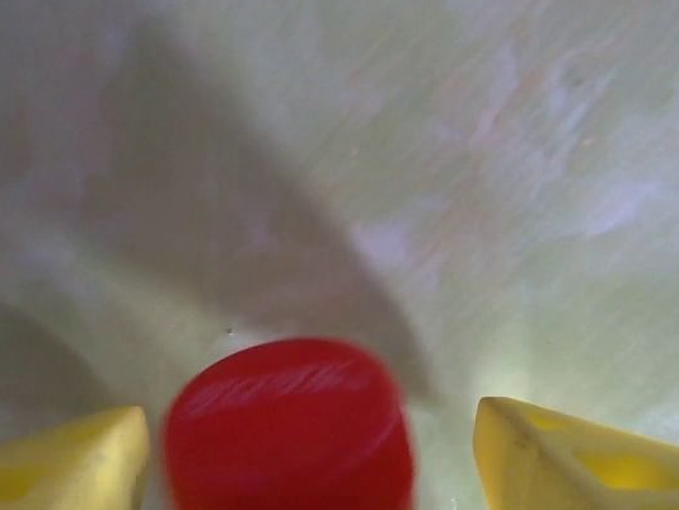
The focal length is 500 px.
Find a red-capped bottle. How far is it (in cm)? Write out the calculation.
Position in the image: (286, 438)
Endpoints: (160, 437), (410, 437)
Size in pixels = 410 - 160 = 250 px
True size ~ 4.5 cm
Depth = focal length * true size / size in pixels = 500 * 4.5 / 250 = 9.0 cm
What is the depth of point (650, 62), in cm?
8.0
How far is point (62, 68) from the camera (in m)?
0.078
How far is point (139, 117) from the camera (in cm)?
8.1
